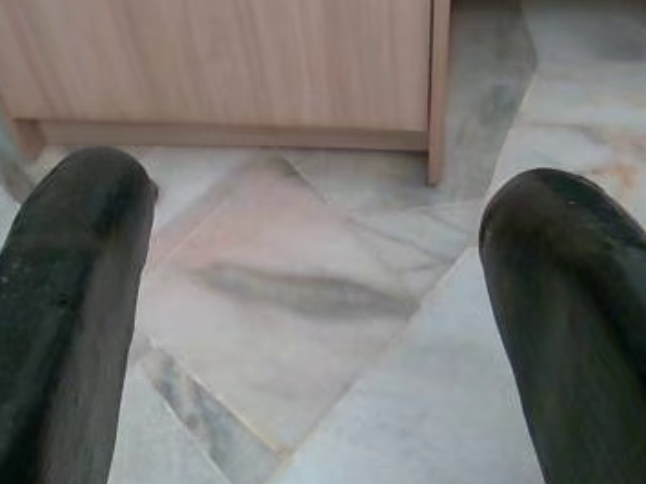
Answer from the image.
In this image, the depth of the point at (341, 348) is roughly 792 millimeters.
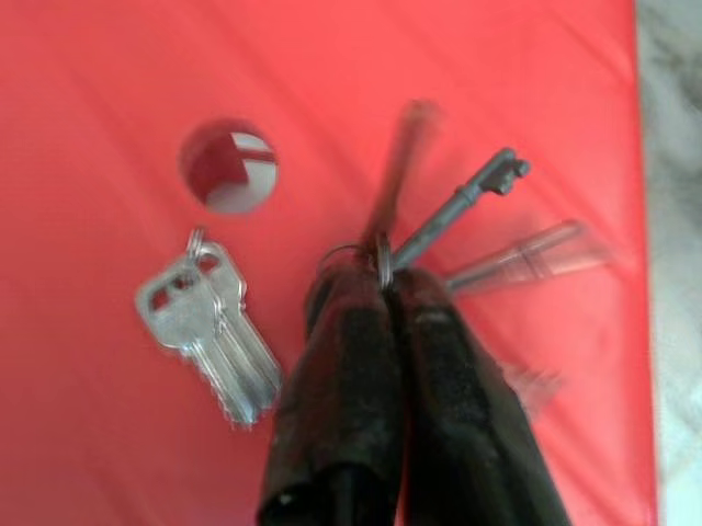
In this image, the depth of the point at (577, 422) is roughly 109 millimeters.
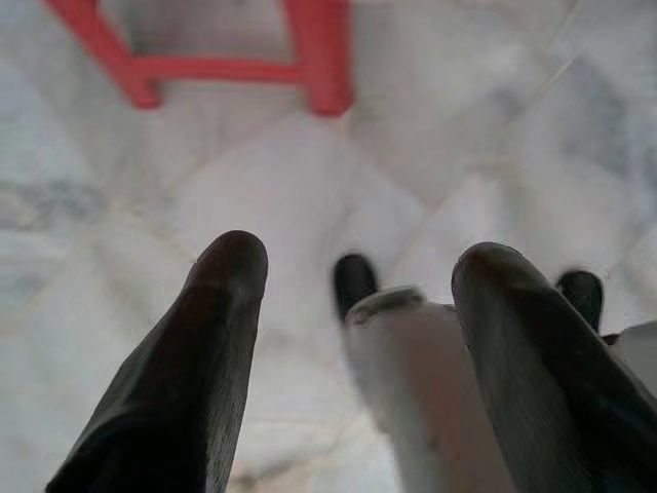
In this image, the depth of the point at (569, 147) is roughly 639 millimeters.
